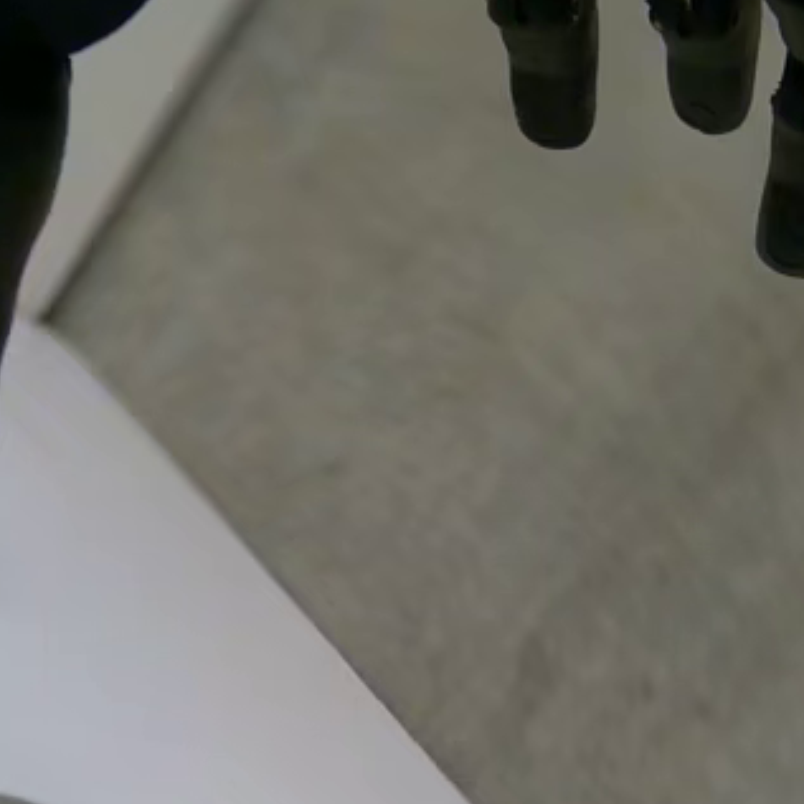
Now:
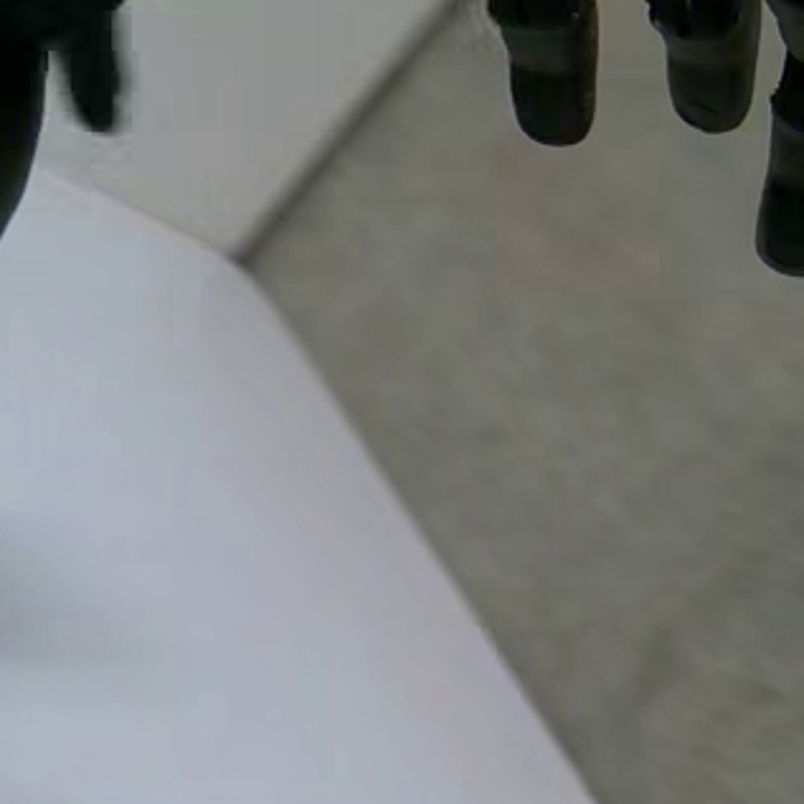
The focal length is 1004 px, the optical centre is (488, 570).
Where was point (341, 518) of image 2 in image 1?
[183, 575]
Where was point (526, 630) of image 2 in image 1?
[396, 662]
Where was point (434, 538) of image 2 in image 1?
[289, 581]
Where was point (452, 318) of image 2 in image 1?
[276, 351]
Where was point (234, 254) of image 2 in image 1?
[38, 315]
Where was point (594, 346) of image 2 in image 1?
[424, 362]
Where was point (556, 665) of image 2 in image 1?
[432, 693]
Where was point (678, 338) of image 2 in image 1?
[506, 343]
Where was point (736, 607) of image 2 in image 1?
[603, 606]
